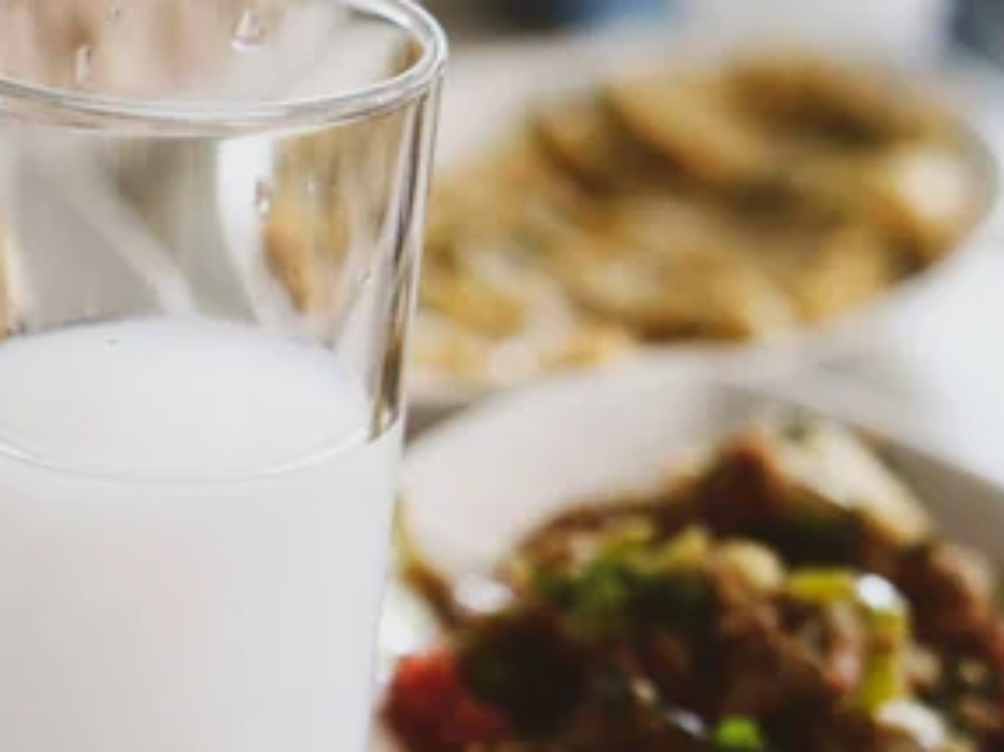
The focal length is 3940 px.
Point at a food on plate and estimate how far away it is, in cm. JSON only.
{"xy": [690, 211], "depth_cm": 76.1}
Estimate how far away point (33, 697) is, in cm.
45.9
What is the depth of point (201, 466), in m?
0.449
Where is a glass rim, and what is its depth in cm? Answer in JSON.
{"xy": [180, 106], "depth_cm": 43.0}
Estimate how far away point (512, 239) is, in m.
0.738
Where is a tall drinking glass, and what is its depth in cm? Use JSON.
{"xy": [162, 512], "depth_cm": 44.6}
